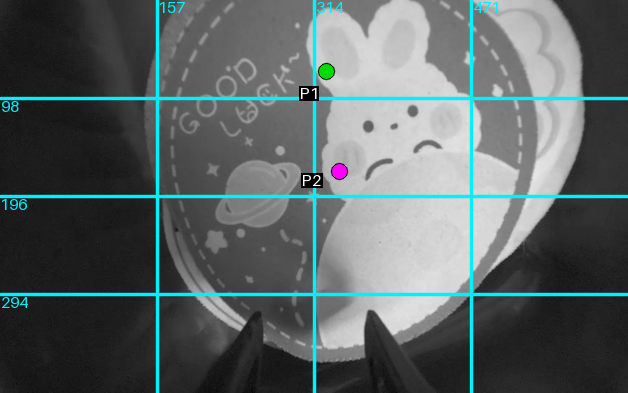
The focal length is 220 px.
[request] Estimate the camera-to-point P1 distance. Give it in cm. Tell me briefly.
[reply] The depth is 9.9cm.
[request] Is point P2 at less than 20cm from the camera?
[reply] Yep.
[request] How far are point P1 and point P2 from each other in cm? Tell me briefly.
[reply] They're about 4.2cm apart.
